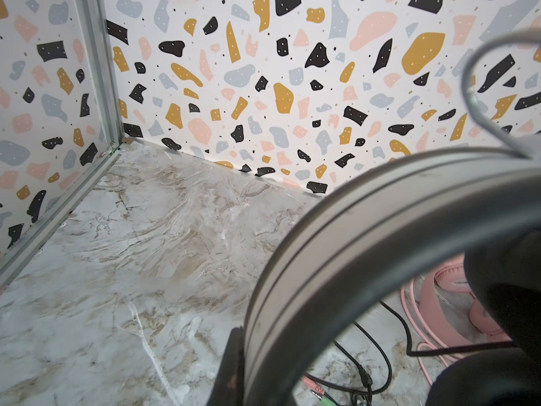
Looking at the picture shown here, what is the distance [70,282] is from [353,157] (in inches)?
23.55

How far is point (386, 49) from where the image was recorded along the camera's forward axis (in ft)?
1.445

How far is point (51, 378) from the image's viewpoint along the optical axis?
23.4cm

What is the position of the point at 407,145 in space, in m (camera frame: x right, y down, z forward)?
(0.314, -0.121, 0.557)

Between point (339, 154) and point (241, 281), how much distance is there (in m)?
0.374

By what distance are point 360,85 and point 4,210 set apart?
0.650m

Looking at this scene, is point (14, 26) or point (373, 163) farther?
point (373, 163)

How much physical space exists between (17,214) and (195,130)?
0.357 metres

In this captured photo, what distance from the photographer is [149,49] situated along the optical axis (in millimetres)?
441

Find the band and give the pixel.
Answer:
(392, 228)

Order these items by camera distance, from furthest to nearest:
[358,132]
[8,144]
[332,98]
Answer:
[358,132]
[332,98]
[8,144]

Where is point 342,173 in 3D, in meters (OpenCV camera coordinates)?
(0.184, -0.069, 0.612)

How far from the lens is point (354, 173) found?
61.1 cm

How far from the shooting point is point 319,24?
0.418m

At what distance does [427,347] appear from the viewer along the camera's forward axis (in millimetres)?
425

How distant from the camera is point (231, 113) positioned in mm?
519

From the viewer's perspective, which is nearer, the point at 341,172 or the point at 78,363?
the point at 78,363

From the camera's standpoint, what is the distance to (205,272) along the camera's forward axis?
0.377 m
